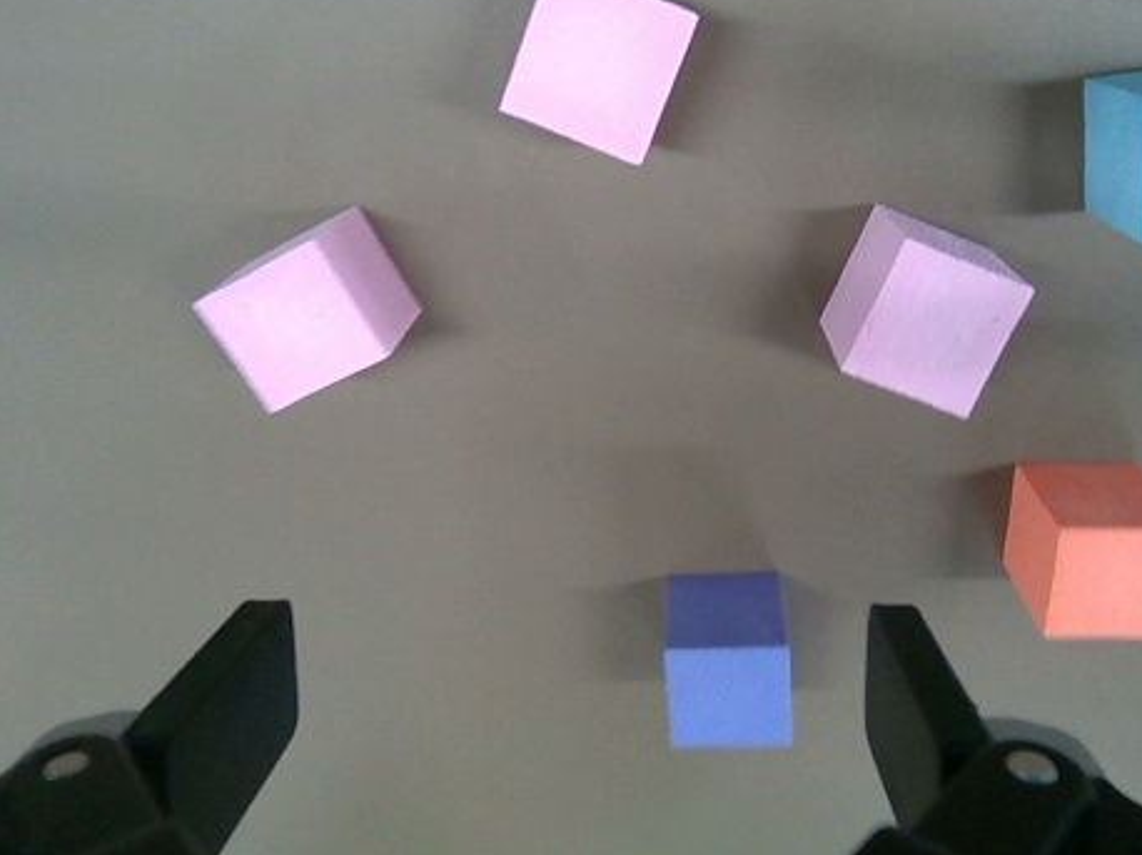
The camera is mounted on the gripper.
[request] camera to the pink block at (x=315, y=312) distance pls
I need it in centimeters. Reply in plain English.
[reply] In this image, the depth of the pink block at (x=315, y=312) is roughly 40 centimeters.
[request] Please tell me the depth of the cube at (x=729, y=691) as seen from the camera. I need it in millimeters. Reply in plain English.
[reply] From the viewpoint of this photo, the cube at (x=729, y=691) is 464 millimeters away.
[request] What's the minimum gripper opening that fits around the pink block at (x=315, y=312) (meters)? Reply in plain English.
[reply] To grasp the pink block at (x=315, y=312), the gripper must open about 0.08 meters.
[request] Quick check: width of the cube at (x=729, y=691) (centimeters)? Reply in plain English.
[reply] The span of the cube at (x=729, y=691) from edge to edge is 6 centimeters.
